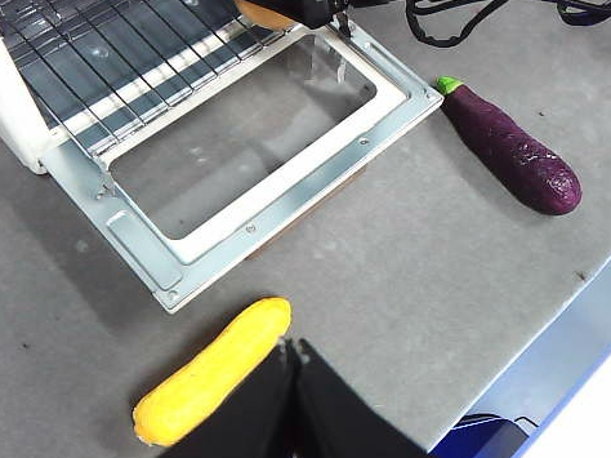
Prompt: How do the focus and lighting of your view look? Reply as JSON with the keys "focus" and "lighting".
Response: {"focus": "mostly clear, with the dark shape at the bottom edge blurred", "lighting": "bright enough to see the scene, with a washed-out white area at the lower right"}

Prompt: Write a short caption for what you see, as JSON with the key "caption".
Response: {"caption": "Toy-like vegetables beside an open toaster oven on a grey surface"}

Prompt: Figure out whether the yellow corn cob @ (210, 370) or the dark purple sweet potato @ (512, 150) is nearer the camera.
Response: yellow corn cob

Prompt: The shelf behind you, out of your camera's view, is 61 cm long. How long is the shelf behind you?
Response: The shelf behind me is 61 cm long.

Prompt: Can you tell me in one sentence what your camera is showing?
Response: A small oven with its glass door open and a wire rack sits on a grey surface, with a yellow elongated vegetable and a purple one with a green end lying nearby.

